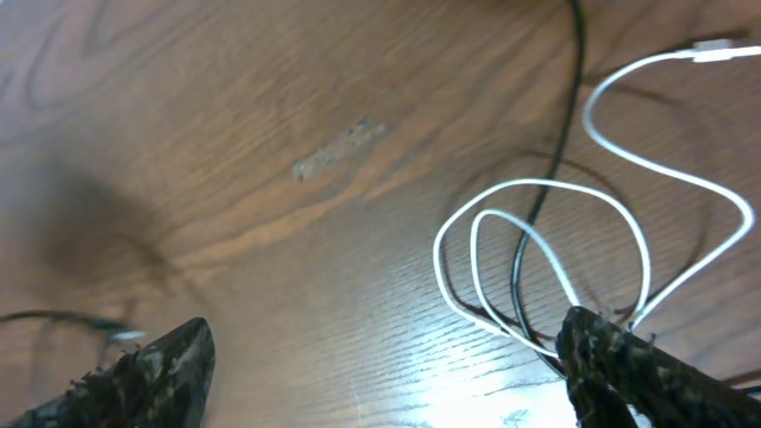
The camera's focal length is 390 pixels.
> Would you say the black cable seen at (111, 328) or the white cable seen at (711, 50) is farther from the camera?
black cable
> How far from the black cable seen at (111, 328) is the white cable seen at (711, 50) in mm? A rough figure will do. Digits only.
537
